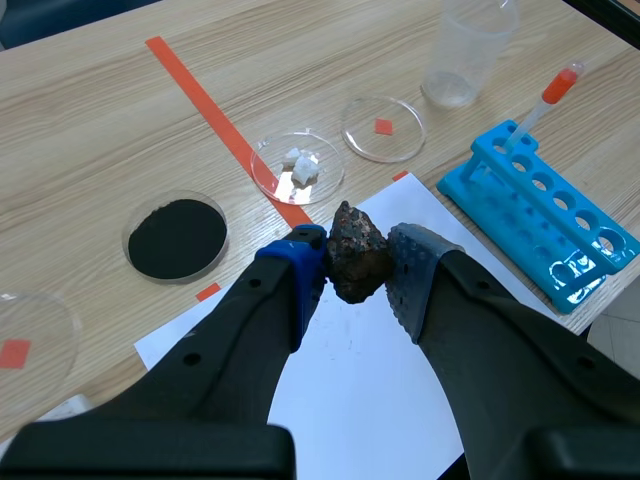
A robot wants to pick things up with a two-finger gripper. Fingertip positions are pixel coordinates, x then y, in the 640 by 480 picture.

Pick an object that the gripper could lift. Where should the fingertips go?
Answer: [[282, 155], [315, 184]]

